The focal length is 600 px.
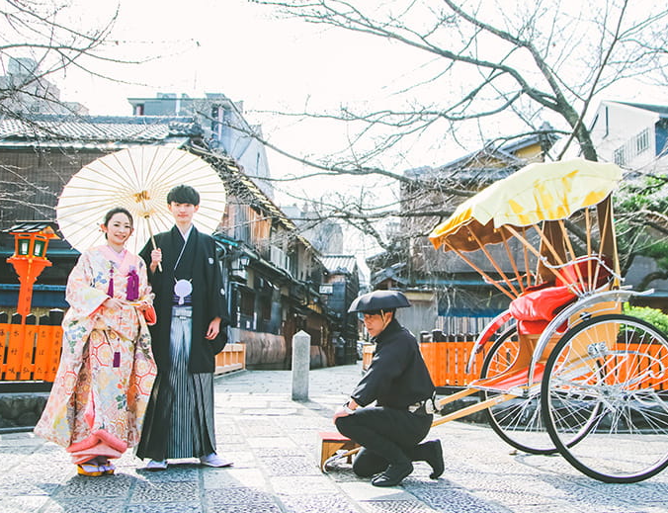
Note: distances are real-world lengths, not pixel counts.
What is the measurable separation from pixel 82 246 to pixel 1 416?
3.23m

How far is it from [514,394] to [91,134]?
18.4 m

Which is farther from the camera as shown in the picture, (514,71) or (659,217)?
(659,217)

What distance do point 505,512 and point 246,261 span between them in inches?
687

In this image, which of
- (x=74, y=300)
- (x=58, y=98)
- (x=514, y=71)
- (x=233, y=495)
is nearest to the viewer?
(x=233, y=495)

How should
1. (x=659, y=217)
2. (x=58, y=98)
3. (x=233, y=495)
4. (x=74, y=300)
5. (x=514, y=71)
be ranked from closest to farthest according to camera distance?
1. (x=233, y=495)
2. (x=74, y=300)
3. (x=58, y=98)
4. (x=514, y=71)
5. (x=659, y=217)

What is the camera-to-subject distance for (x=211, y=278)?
478 centimetres

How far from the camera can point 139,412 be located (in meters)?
4.43

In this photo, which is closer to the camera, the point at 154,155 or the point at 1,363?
the point at 154,155

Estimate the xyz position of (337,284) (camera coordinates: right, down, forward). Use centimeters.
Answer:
(24, 188, 4094)

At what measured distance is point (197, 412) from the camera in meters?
4.52

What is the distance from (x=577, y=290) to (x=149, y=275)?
11.0ft

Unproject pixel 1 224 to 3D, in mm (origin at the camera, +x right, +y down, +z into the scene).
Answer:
(-10909, -1037, 19957)

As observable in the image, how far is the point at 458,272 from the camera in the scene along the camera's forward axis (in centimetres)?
2244

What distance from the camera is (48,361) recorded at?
7.47 metres

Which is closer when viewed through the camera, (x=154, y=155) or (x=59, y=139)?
(x=154, y=155)

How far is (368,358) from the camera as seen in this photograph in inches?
582

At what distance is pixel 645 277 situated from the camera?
73.7 ft

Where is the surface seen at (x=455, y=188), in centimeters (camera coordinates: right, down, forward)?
(241, -136, 1201)

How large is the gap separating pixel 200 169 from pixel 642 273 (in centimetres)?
2275

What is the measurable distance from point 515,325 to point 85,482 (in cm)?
372

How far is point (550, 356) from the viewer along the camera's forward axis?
4.17 meters

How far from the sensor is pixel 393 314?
168 inches
